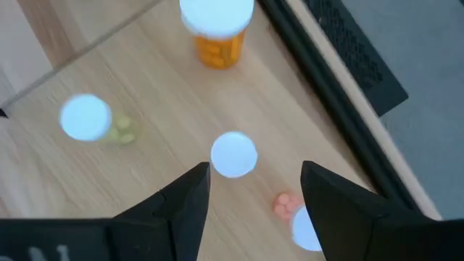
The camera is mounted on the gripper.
Q1. Suppose a tracker confused the two and placed the small bottle seen at (216, 19) at the white cap seen at (85, 112)'s location. In the image, is its error toward the left or right?
A1. left

Q2. If the image gets a direction arrow showing which way the white cap seen at (85, 112) must move to reach the gripper, does it point right or left?
A2. right

